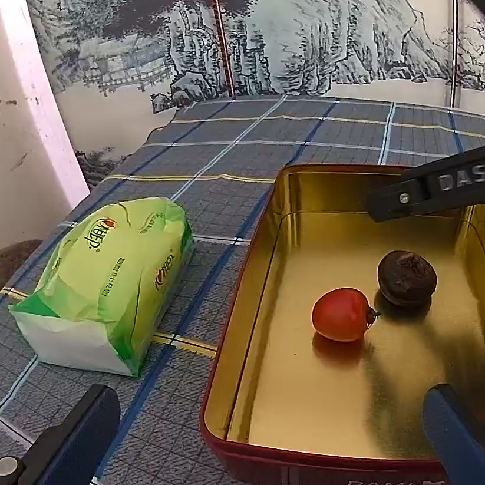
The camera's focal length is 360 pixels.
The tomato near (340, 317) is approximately 3.3 cm in width.
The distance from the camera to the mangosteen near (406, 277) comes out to 22.1 cm.
